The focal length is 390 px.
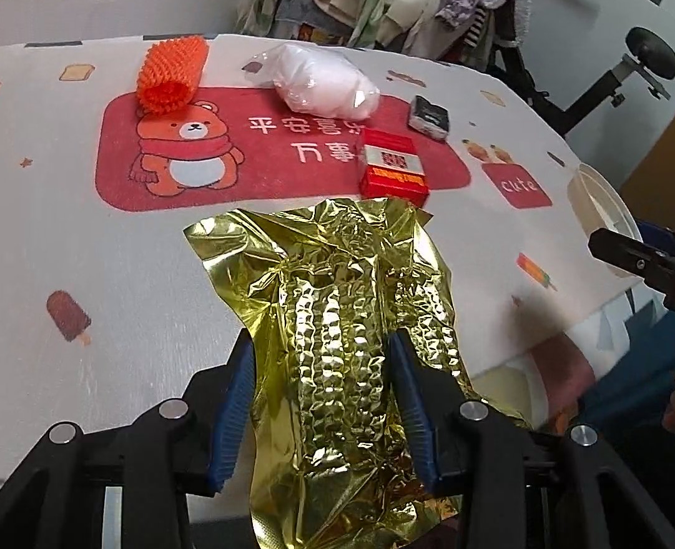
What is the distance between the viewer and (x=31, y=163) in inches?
9.28

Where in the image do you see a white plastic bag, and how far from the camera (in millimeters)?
(325, 85), 332 millimeters

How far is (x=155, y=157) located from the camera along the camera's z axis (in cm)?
28.3

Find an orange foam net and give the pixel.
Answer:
(172,76)

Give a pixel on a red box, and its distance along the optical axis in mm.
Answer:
(390,170), 323 mm

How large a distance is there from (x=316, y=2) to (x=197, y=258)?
2.665ft

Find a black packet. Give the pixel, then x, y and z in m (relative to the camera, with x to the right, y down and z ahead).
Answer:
(429, 117), at (0.111, -0.185, 0.423)

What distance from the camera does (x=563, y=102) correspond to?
120.2 centimetres

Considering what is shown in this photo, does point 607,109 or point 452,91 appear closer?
point 452,91

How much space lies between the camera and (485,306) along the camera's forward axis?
0.30 meters

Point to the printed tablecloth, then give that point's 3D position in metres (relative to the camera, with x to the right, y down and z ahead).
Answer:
(12, 229), at (-0.232, -0.025, 0.201)

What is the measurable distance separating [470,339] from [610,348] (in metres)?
0.20

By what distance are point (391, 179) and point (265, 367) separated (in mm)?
237

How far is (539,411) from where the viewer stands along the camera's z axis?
10.30 inches

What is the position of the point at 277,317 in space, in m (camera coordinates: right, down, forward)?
(-0.019, 0.014, 0.119)

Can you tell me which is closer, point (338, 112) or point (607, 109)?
point (338, 112)

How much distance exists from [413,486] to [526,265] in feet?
0.97

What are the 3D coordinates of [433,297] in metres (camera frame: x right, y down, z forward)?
(0.034, 0.008, 0.134)

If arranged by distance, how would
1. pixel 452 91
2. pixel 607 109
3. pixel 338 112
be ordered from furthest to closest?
1. pixel 607 109
2. pixel 452 91
3. pixel 338 112

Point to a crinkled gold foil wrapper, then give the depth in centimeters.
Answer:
(325, 273), 12.5 centimeters

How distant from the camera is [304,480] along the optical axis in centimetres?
10.4

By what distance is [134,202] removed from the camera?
0.25 meters

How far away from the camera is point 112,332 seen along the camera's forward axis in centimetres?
19.6
